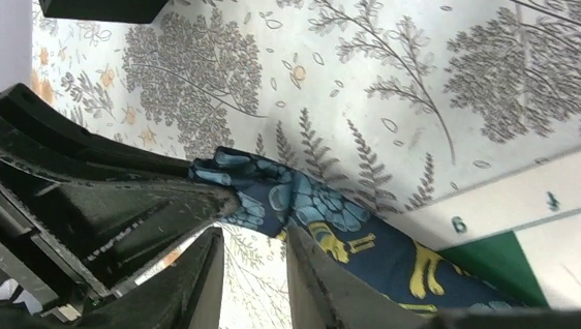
Tell me the distance from the viewpoint to pixel [501, 117].
a: 182.3 cm b: 84.3 cm c: 18.0 cm d: 39.0 cm
Answer: c: 18.0 cm
Tell me the distance from the viewpoint to pixel [272, 19].
a: 24.8 cm b: 15.5 cm
Answer: a: 24.8 cm
Tell me the distance from the viewpoint to pixel [264, 259].
a: 14.3 cm b: 28.1 cm
Answer: b: 28.1 cm
